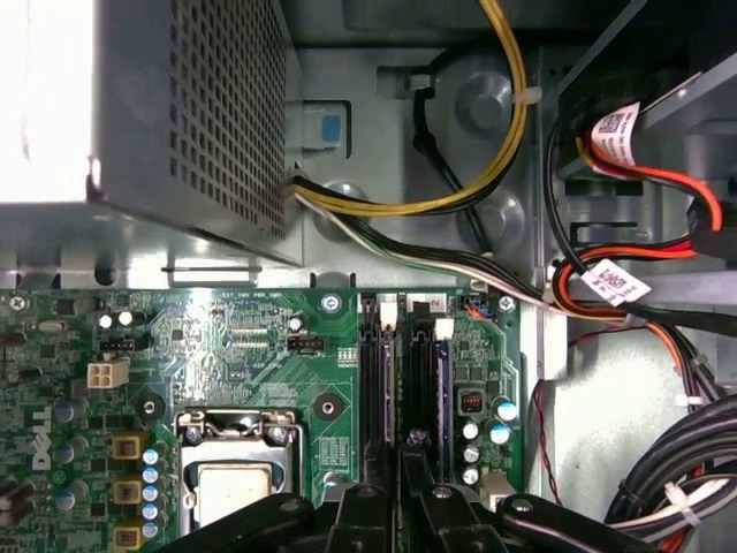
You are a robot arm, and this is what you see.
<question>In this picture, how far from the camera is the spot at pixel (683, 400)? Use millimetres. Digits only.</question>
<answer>151</answer>
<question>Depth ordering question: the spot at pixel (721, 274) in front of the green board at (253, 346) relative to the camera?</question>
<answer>Yes</answer>
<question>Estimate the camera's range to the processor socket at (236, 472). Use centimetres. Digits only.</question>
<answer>18.5</answer>
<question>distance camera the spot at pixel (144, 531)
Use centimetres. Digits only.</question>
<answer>18.2</answer>
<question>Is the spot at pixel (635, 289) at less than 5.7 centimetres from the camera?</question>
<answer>No</answer>
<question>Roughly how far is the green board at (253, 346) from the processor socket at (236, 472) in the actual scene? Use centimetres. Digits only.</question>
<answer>5.2</answer>
